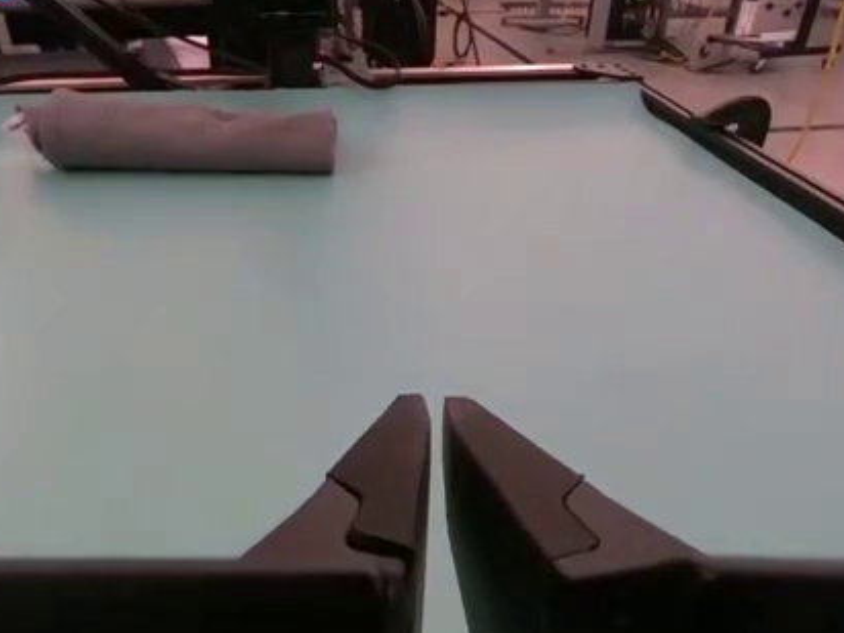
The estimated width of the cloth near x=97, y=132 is 0.055 m.
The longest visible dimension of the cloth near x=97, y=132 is 0.262 m.
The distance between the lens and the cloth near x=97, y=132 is 0.560 m.
